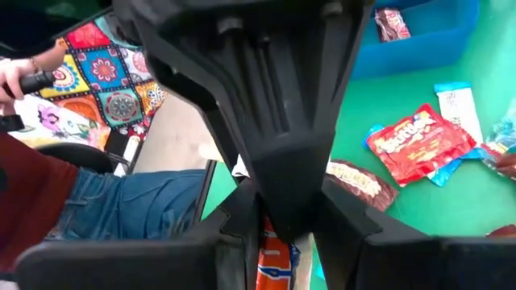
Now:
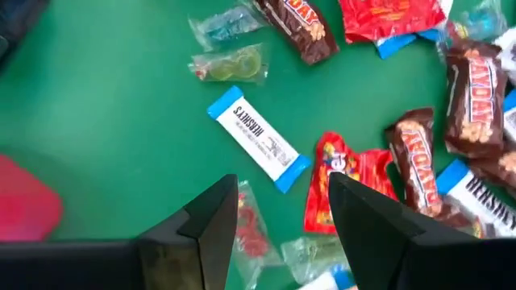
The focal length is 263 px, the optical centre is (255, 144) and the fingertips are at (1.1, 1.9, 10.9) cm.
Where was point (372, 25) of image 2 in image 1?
[414, 167]
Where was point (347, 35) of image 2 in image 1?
[398, 181]
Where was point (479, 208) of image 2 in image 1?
out of view
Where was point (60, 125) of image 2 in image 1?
out of view
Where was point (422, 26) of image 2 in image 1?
[460, 152]
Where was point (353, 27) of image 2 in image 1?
[400, 174]
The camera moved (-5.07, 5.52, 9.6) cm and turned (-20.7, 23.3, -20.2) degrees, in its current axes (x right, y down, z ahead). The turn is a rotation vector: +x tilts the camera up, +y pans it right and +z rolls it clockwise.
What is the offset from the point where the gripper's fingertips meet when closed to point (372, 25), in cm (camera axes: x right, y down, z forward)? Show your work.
Match in image 1: (414, 167)
Lens distortion: small
Corrected for the turn = (414, 167) rotated by (20.7, -23.3, 20.2) degrees = (293, 104)
Parallax in x = 293 - 372 = -79 px
Pixels from centre = 293 - 255 = 38 px
Depth = (focal length · move right - pixels from centre · move ahead) / parallax = (263 · (-5.07) - 38 · 9.6) / (-79) = (-1333.41 - 364.8) / (-79) = -1698.21 / (-79) = 21.5 cm
Right of the camera ≈ 9.6 cm
Down from the camera ≈ -9.9 cm
Offset = (right, down, depth) - fingertips = (9.6, -9.9, 21.5) - (1.1, 1.9, 10.9) = (8.5, -11.8, 10.6) cm
If I closed now, would that point be between the fingertips? no
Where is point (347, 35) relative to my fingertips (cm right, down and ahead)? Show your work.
Match in image 1: (398, 181)
Lens distortion: small
Corrected for the turn = (398, 181) rotated by (20.7, -23.3, 20.2) degrees = (277, 111)
Parallax in y = 111 - 35 = 76 px
Pixels from centre = 111 - 144 = -33 px
Depth = (focal length · move down - pixels from centre · move ahead) / parallax = (263 · 5.52 - (-33) · 9.6) / 76 = (1451.76 - (-316.8)) / 76 = 1768.56 / 76 = 23.3 cm
Right of the camera ≈ 8.2 cm
Down from the camera ≈ -9.8 cm
Offset = (right, down, depth) - fingertips = (8.2, -9.8, 23.3) - (1.1, 1.9, 10.9) = (7.1, -11.7, 12.4) cm
If I closed now, would that point be between the fingertips? no
